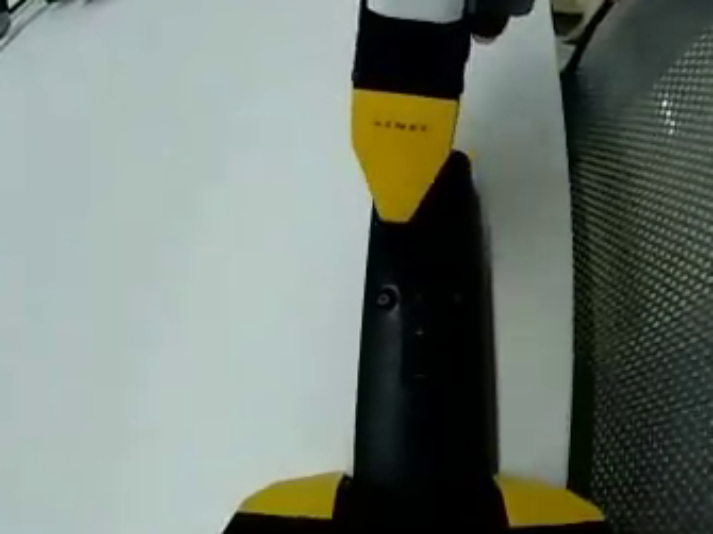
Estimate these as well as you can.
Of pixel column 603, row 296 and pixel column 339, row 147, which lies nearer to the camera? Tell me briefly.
Pixel column 603, row 296 is closer to the camera.

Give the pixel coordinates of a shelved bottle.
I don't see the shelved bottle anywhere in the frame.

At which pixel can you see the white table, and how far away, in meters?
column 103, row 303, 0.172 metres

